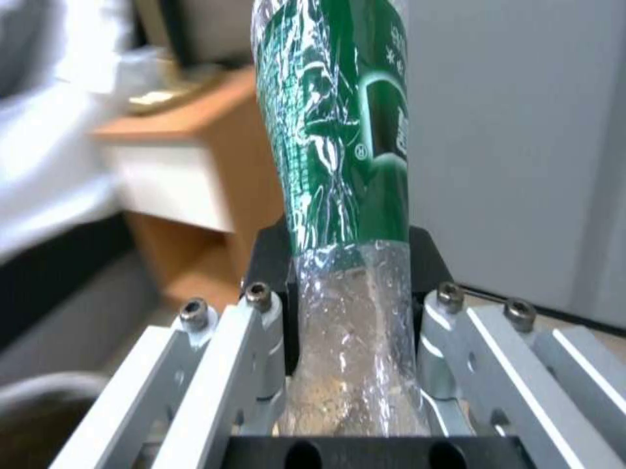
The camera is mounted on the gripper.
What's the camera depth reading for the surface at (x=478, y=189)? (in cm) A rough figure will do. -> Estimated at 64 cm.
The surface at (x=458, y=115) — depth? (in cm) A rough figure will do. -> Close to 60 cm.
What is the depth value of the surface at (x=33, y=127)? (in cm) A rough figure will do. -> 67 cm from the camera.
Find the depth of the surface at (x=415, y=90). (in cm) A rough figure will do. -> Around 64 cm.
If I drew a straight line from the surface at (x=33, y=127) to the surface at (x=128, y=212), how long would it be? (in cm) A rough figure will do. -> 23 cm
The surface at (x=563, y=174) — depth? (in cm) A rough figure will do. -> It's 54 cm away.
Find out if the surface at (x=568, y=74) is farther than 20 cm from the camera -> yes
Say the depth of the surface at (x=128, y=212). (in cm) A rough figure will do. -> 82 cm or so.
